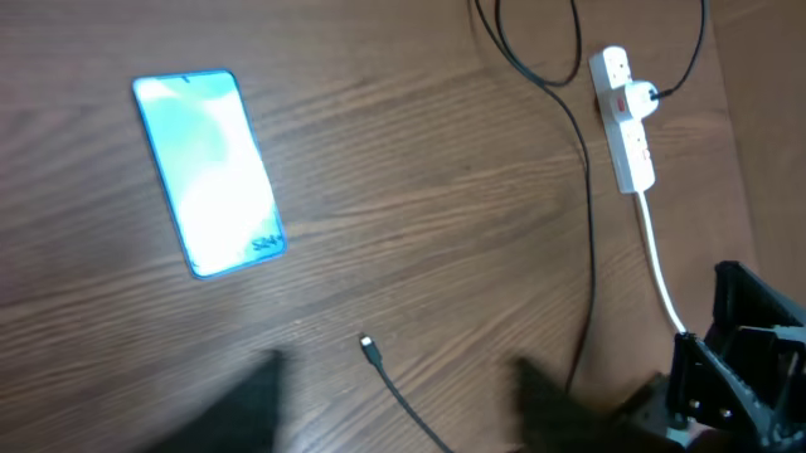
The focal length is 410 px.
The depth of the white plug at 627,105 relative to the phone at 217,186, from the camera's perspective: farther.
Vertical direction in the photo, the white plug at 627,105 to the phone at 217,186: down.
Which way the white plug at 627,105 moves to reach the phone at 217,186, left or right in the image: left.
